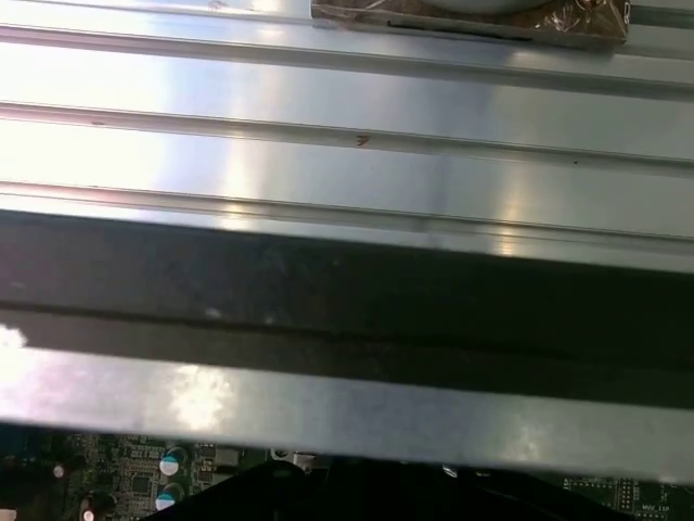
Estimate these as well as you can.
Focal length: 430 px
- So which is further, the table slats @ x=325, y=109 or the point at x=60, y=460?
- Between the table slats @ x=325, y=109 and the point at x=60, y=460, the one lying at greater depth is the table slats @ x=325, y=109.
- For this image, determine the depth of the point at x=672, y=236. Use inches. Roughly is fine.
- Along the camera's viewing axis, the point at x=672, y=236 is 9 inches out.
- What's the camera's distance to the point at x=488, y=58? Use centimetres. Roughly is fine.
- In camera coordinates, the point at x=488, y=58 has a depth of 22 centimetres.
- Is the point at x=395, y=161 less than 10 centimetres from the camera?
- Nope
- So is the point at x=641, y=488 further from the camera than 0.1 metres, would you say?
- Yep
